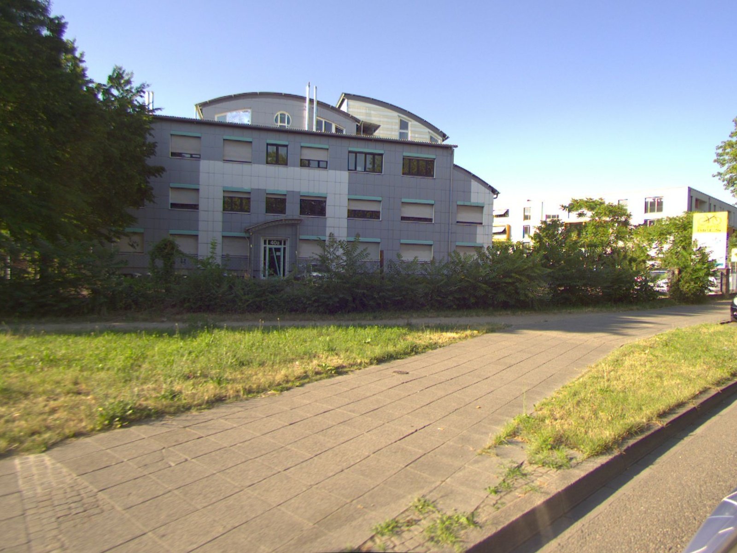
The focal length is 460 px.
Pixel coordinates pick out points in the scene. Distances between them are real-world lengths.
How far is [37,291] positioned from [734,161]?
46.2m

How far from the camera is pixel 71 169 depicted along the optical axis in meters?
19.2

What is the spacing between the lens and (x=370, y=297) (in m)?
13.0

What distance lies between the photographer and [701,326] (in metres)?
10.5

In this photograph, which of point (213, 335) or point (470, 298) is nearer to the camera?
point (213, 335)

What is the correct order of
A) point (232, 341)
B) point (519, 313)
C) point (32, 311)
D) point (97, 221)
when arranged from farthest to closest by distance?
point (97, 221) > point (519, 313) > point (32, 311) > point (232, 341)

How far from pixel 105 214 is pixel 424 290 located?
18249 mm

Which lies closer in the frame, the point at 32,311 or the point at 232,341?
the point at 232,341

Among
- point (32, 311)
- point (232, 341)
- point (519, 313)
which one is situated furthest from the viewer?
point (519, 313)

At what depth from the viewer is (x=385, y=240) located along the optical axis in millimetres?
34629

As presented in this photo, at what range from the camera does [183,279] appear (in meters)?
11.7

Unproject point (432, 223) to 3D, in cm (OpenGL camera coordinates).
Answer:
(502, 398, -3551)

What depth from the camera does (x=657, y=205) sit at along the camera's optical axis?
69774mm

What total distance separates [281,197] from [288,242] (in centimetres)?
663

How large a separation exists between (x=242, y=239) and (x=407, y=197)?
41.6 feet

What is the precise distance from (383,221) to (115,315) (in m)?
25.0

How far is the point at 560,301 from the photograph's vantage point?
1526 centimetres

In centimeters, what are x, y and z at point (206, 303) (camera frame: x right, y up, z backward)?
(-416, -66, -1174)

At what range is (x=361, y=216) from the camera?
34117 millimetres

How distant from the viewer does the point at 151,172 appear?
28.4 metres

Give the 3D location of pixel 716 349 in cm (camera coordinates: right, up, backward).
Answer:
(595, -119, -780)

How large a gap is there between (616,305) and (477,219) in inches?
877
